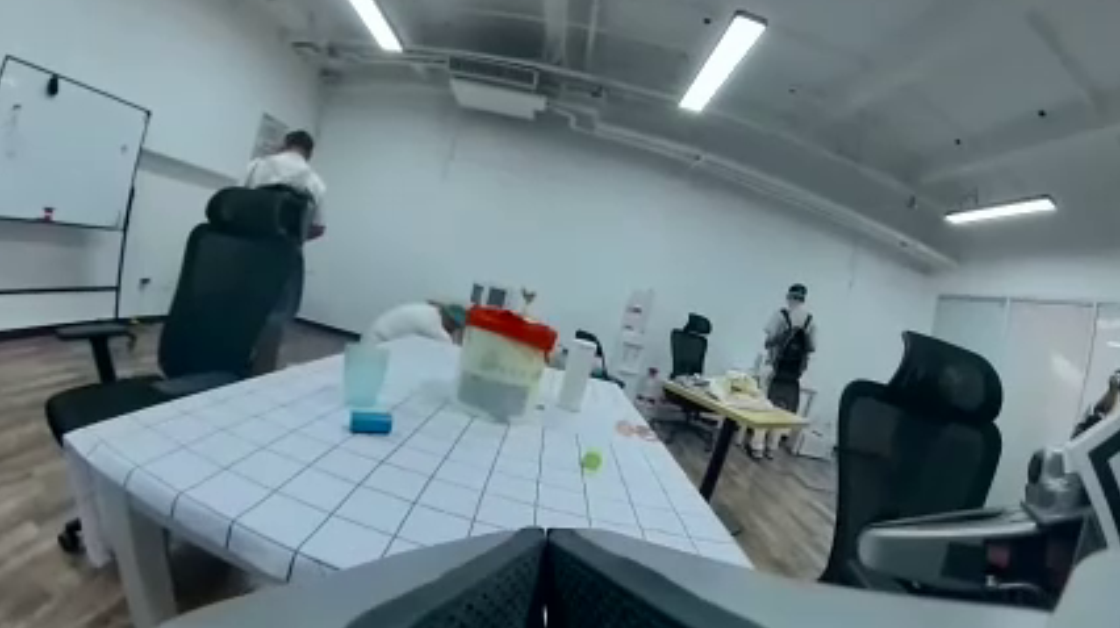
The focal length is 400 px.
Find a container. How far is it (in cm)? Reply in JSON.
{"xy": [500, 366], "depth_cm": 74.5}
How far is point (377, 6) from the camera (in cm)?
234.1
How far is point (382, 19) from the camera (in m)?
2.498
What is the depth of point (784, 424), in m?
1.720
